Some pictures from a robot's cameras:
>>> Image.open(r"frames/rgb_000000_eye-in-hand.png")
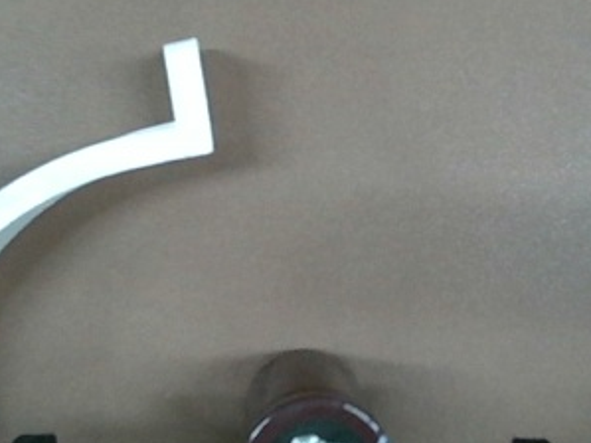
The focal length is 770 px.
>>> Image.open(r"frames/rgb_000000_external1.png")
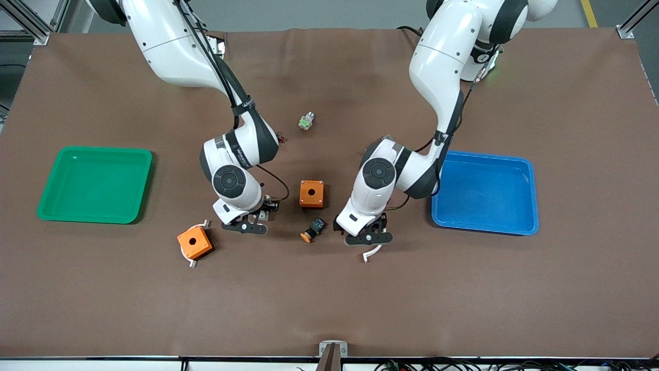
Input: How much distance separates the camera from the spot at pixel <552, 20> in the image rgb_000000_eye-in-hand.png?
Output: 19.2 cm
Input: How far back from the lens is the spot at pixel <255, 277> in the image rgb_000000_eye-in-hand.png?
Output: 19.1 cm
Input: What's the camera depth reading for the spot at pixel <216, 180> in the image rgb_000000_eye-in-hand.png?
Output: 18.9 cm
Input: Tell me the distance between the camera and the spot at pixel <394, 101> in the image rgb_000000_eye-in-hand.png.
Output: 19.1 cm
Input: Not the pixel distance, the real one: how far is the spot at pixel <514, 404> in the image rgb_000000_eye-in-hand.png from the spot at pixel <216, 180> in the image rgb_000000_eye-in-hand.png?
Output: 9.5 cm
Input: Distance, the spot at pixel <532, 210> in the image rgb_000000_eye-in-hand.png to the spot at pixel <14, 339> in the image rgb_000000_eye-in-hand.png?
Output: 13.2 cm
